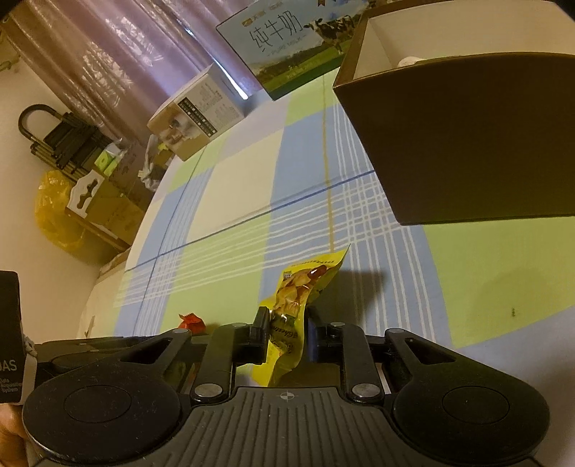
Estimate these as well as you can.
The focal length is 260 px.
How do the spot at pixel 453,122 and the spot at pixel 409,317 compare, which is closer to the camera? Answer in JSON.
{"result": "spot at pixel 453,122"}
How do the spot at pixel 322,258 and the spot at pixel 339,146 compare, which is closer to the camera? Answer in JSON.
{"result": "spot at pixel 322,258"}
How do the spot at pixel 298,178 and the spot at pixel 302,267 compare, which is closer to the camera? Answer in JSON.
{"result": "spot at pixel 302,267"}
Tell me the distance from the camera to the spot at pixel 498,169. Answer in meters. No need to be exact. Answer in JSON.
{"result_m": 0.11}
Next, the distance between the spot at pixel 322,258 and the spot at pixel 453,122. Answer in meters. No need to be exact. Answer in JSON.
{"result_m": 0.10}
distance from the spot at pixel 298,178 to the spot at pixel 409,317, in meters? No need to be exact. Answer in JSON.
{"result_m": 0.20}
